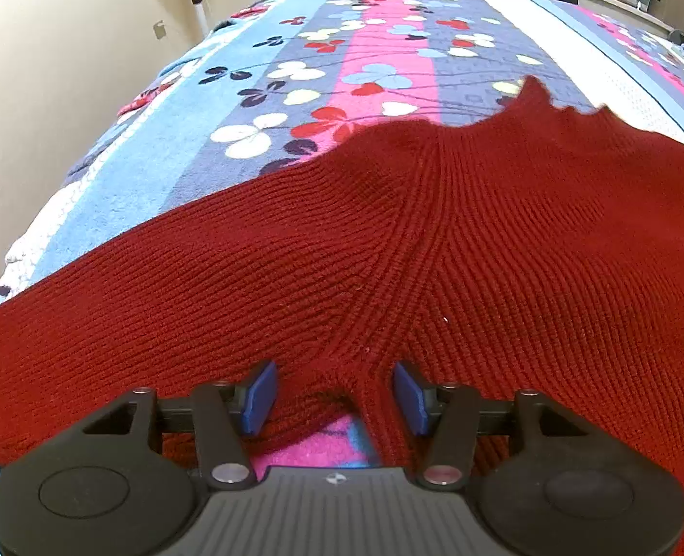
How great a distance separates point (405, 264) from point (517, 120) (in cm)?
17.4

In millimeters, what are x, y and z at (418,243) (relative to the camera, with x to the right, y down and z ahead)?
(40, -18, 187)

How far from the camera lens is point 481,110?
0.304 m

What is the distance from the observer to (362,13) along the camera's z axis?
0.542m

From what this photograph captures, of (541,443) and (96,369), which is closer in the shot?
(541,443)

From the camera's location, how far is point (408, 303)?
0.168m

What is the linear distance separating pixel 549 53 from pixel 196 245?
0.594 m

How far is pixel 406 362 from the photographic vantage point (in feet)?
0.442

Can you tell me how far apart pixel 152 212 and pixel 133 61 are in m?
1.536

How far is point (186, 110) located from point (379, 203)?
0.272m

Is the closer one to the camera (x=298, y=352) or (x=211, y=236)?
(x=298, y=352)

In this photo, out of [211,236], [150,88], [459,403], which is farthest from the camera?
[150,88]

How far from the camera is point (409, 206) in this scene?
0.667 feet

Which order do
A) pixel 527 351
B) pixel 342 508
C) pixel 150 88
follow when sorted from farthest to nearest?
pixel 150 88 > pixel 527 351 > pixel 342 508

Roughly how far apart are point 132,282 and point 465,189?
21.0 cm

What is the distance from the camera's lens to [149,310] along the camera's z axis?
0.580 feet

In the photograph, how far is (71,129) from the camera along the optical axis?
3.161 ft

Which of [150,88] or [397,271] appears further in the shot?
[150,88]

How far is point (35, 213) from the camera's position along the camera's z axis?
86.8 centimetres

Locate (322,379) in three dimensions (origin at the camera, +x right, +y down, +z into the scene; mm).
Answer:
(-9, 45, 153)

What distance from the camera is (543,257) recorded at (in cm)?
17.1

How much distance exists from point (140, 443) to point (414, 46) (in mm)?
524

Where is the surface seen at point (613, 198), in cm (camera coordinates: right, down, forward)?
(19.5, -5.8, 19.9)
